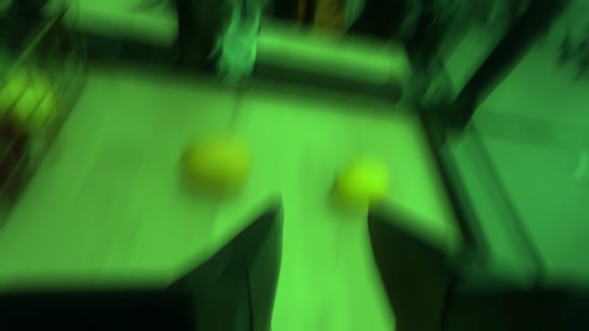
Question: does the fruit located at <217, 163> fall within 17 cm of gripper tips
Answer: no

